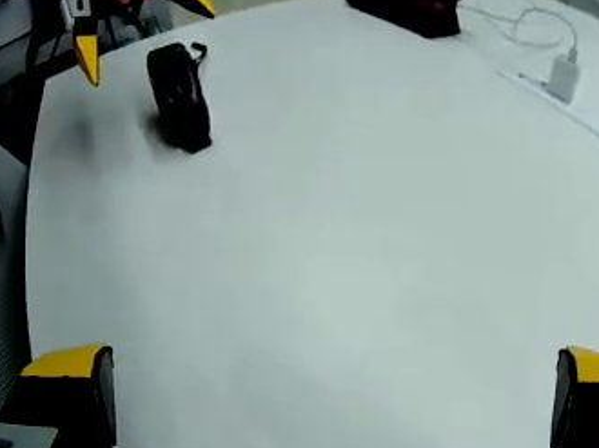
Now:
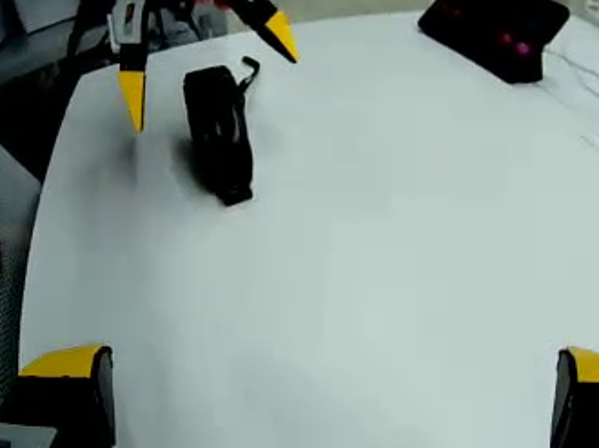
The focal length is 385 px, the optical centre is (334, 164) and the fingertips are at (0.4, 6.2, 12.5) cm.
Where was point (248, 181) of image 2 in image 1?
[207, 131]
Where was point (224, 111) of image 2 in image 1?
[182, 74]
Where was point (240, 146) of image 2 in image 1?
[198, 104]
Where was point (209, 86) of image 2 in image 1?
[170, 59]
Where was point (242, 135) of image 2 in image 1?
[198, 94]
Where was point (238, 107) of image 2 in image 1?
[193, 71]
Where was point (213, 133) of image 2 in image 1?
[175, 93]
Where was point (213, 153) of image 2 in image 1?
[176, 113]
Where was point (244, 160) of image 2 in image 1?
[202, 115]
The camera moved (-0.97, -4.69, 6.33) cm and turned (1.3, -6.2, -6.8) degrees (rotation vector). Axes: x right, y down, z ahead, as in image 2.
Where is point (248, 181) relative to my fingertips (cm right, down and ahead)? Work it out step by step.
Same point in image 1: (207, 131)
Lens distortion: small
Without the rotation = (207, 131) rotated by (-1.3, 6.2, 6.8) degrees = (256, 129)
Parallax in y = 129 - 181 = -52 px
Pixels from centre = 129 - 164 = -35 px
Depth = (focal length * move down - pixels from centre * move ahead) / parallax = (385 * (-4.69) - (-35) * 6.33) / (-52) = (-1805.65 - (-221.55)) / (-52) = -1584.1 / (-52) = 30.5 cm
Right of the camera = (x - centre x) * depth / focal length = (248 - 334) * 30.5 / 385 = -6.8 cm
Down from the camera = (y - centre y) * depth / focal length = (181 - 164) * 30.5 / 385 = 1.3 cm
From the fingertips = (right, down, depth) - fingertips = (-6.8, 1.3, 30.5) - (0.4, 6.2, 12.5) = (-7.2, -4.9, 18.0) cm
Would the fingertips close on that exact spot? no
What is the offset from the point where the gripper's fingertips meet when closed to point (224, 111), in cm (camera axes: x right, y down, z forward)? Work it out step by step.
Same point in image 1: (182, 74)
Lens distortion: too large to triangulate
Depth: about 29.3 cm
Right of the camera: about -8.7 cm
Down from the camera: about -4.2 cm
From the fingertips = (right, down, depth) - fingertips = (-8.7, -4.2, 29.3) - (0.4, 6.2, 12.5) = (-9.1, -10.4, 16.8) cm
Would the fingertips close on that exact spot? no
